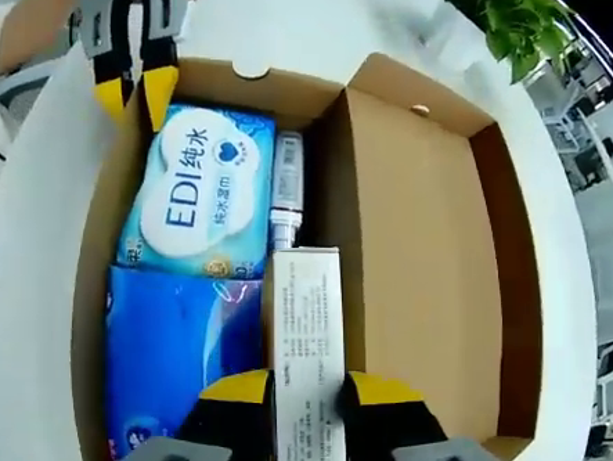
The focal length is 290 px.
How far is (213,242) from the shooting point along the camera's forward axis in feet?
0.550

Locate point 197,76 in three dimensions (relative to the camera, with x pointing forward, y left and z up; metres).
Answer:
(0.187, 0.081, 0.117)

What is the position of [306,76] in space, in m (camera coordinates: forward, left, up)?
(0.202, 0.000, 0.118)

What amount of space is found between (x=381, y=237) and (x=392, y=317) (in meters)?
0.048

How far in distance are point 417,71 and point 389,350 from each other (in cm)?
20.5

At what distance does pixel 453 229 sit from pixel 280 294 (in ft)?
0.512

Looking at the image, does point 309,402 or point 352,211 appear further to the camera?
point 352,211

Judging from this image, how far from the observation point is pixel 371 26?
18.07 inches

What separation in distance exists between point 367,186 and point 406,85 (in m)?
0.105

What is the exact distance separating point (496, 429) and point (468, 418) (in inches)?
2.08

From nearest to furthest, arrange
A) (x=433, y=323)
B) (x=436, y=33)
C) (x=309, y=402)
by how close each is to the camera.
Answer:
1. (x=309, y=402)
2. (x=433, y=323)
3. (x=436, y=33)

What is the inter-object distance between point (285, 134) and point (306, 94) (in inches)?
1.73

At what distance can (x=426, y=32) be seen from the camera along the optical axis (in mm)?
492

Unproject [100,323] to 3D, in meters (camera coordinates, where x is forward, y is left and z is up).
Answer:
(0.133, 0.121, -0.053)

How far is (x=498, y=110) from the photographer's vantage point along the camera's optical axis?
21.59 inches

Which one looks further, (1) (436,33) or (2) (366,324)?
(1) (436,33)

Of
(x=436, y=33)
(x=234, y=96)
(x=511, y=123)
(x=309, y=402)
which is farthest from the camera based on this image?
(x=511, y=123)

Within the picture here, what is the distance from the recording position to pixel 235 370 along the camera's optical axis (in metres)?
0.149

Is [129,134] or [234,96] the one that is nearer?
[129,134]

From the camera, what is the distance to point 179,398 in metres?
0.132

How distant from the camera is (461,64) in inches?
19.51

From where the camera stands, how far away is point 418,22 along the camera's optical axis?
0.571m

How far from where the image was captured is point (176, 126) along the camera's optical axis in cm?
18.2
